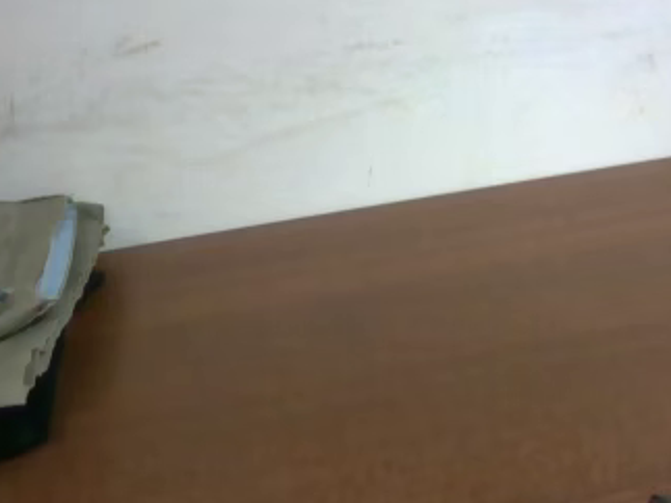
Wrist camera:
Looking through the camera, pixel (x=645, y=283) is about 19 in away.
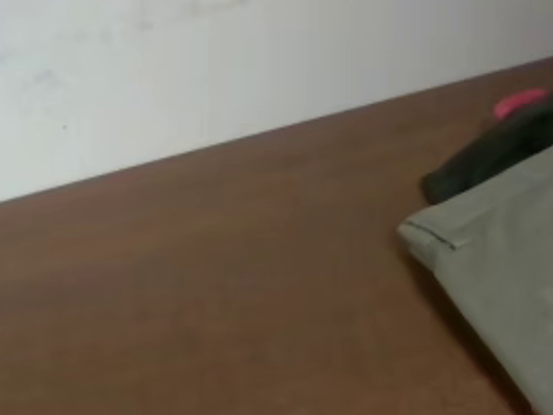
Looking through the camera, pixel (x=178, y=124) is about 24 in away.
